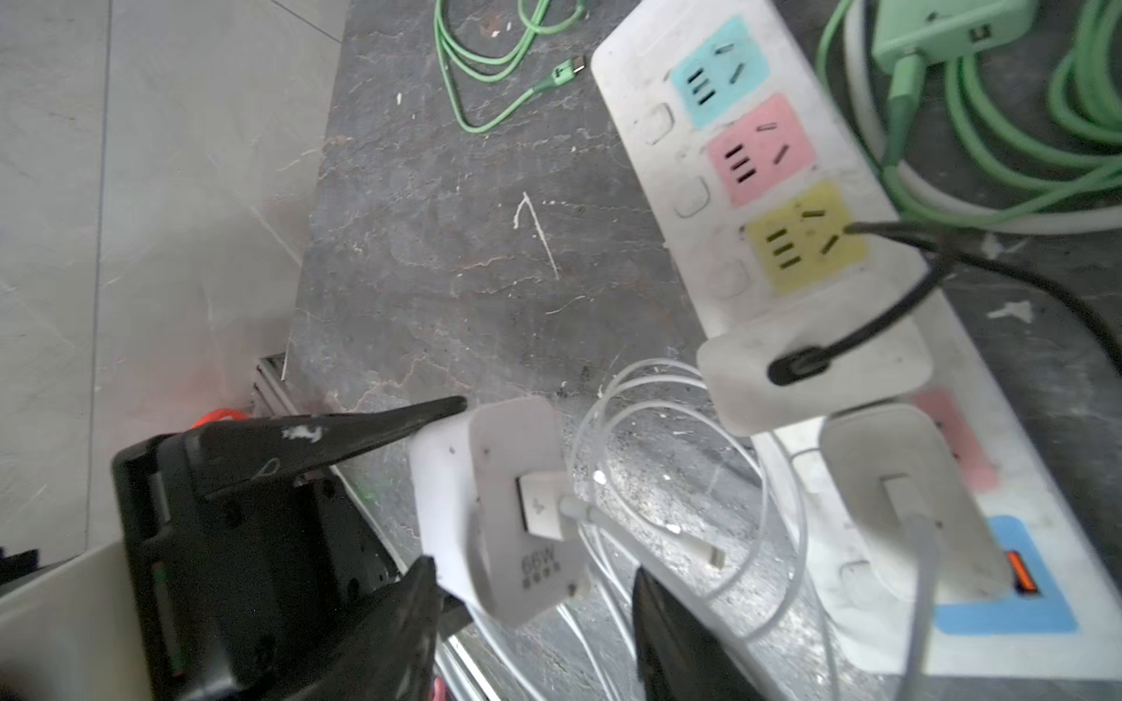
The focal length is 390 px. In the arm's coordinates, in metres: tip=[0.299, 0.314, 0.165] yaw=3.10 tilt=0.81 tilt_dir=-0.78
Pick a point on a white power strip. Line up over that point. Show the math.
White power strip: pixel (656, 79)
Going straight down, the gripper lands at: (555, 560)
Error right in the picture ≈ -0.010 m (as if seen from straight overhead; perspective puts the point's pixel right of the landing spot)
Error up in the picture ≈ 0.183 m
Picture right, in the arm's axes = (cos(yaw), sin(yaw)) = (cos(3.10), sin(3.10)) = (-0.999, 0.042)
Picture up, in the arm's axes = (-sin(yaw), cos(yaw)) = (-0.042, -0.999)
Move = error right · picture right + error up · picture up = -0.010 · (-0.999, 0.042) + 0.183 · (-0.042, -0.999) = (0.002, -0.183) m
Target = tip + move = (0.299, 0.314) + (0.002, -0.183) = (0.301, 0.131) m
Distance to move = √(0.002² + (-0.183)²) = 0.183 m
Lined up to begin with (within 0.02 m)? 0.183 ≥ 0.02, so no
